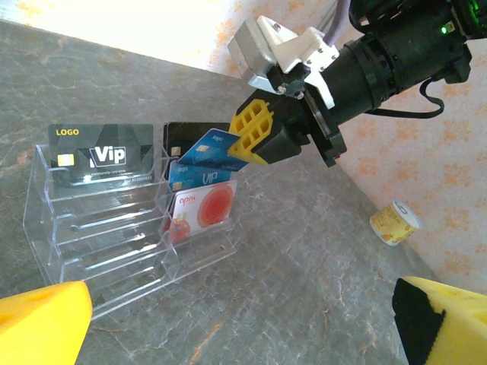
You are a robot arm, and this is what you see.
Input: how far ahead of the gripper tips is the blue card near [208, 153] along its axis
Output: approximately 0.196 metres
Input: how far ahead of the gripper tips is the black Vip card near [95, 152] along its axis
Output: approximately 0.151 metres
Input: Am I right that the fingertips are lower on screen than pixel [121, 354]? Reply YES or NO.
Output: NO
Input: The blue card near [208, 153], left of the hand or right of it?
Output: left
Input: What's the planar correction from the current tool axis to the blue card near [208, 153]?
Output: left: 0.033 metres, down: 0.026 metres
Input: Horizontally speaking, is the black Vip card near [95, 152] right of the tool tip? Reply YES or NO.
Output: NO
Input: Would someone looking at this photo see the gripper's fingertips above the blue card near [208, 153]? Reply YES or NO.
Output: NO
